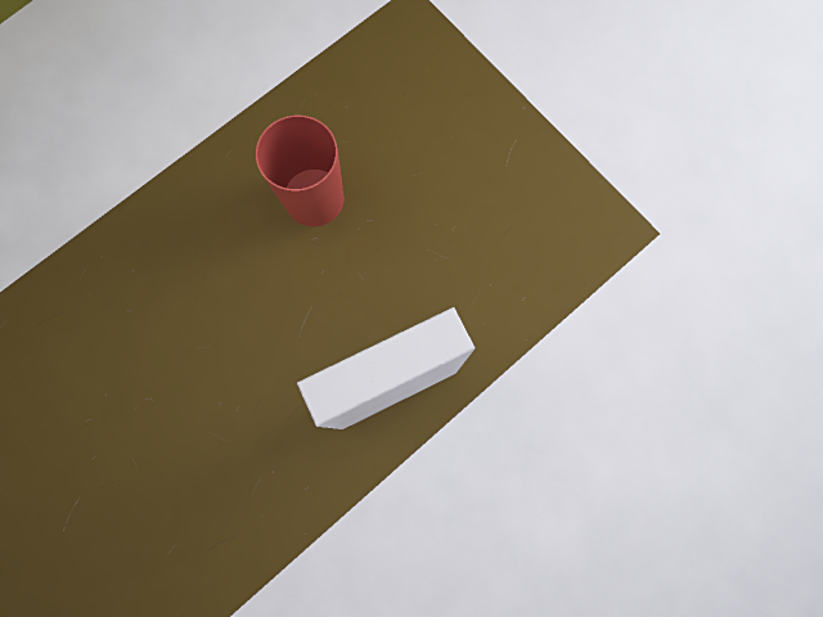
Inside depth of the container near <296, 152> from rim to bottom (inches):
2.9
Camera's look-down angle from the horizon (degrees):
78
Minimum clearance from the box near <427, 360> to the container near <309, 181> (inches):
4.7
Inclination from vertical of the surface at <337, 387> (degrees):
90
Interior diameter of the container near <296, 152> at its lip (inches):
2.0
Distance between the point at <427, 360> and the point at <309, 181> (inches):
8.7
